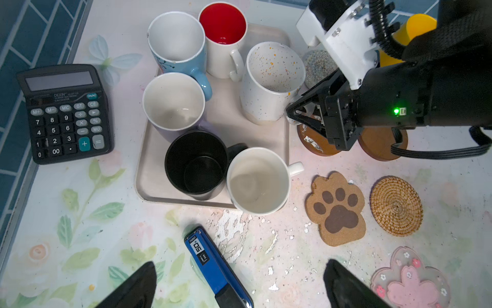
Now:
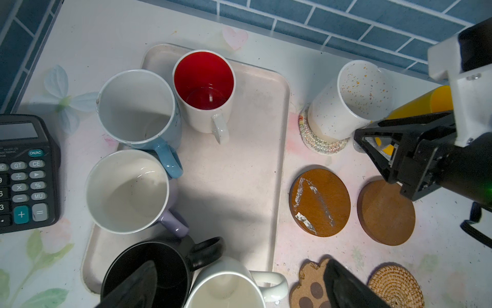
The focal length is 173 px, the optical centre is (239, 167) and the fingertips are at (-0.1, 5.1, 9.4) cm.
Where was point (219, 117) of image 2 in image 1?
[236, 52]
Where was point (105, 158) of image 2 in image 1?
[155, 79]
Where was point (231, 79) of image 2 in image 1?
[244, 24]
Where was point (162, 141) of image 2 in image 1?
[196, 66]
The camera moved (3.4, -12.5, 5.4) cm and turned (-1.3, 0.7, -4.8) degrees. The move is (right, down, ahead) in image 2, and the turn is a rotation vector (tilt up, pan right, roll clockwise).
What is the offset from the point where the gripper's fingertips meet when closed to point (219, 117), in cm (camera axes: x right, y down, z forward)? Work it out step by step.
Same point in image 1: (236, 52)
Lens distortion: small, but non-square pixels can throw off triangulation
Depth by eye ≈ 23.7 cm
Right of the camera ≈ -2.8 cm
Down from the camera ≈ -6.4 cm
From the fingertips = (right, down, depth) - fingertips = (-2.8, -6.4, 23.7) - (-0.1, 5.1, 9.4) = (-2.7, -11.5, 14.3) cm
Between the fingers? no
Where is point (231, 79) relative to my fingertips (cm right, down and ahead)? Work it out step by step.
Same point in image 1: (244, 24)
Lens distortion: small, but non-square pixels can throw off triangulation
Depth by eye ≈ 24.9 cm
Right of the camera ≈ -1.3 cm
Down from the camera ≈ -11.8 cm
From the fingertips = (right, down, depth) - fingertips = (-1.3, -11.8, 24.9) - (-0.1, 5.1, 9.4) = (-1.2, -16.9, 15.5) cm
Between the fingers? no
